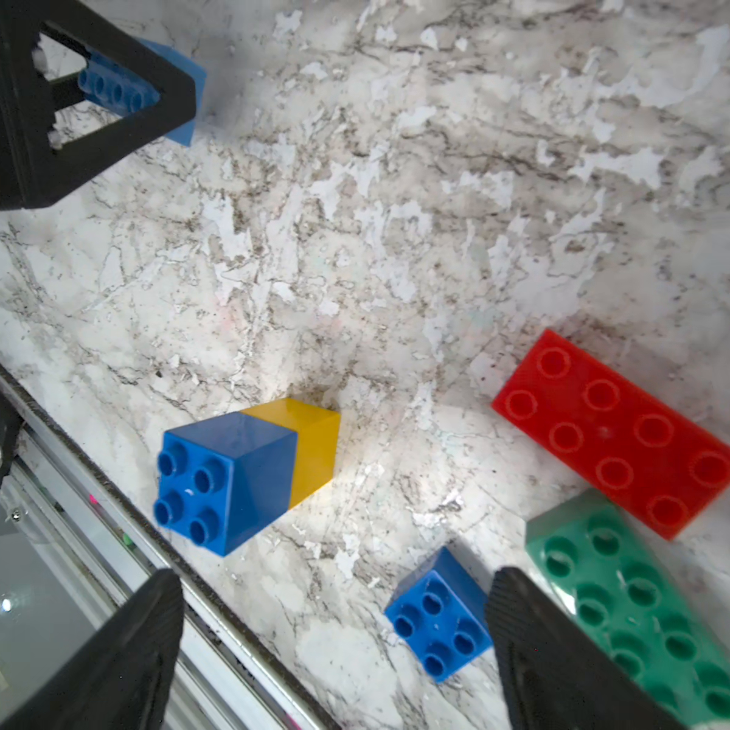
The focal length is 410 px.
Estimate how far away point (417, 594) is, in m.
0.163
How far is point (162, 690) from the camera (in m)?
0.088
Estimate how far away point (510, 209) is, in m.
0.155
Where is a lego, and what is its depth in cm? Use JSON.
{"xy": [636, 449], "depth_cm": 12.7}
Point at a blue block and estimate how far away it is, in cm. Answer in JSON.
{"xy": [227, 457], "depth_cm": 12.8}
